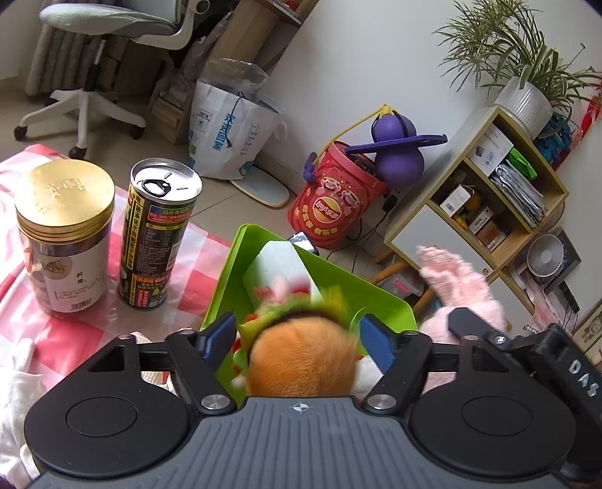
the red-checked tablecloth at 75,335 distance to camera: 17.1 centimeters
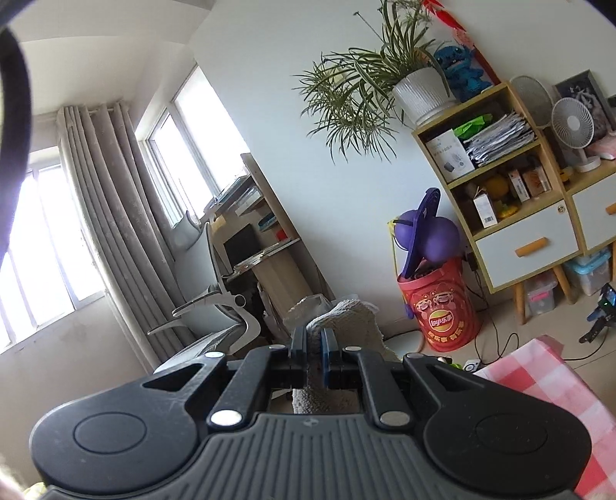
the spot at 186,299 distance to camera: 154.3 centimeters
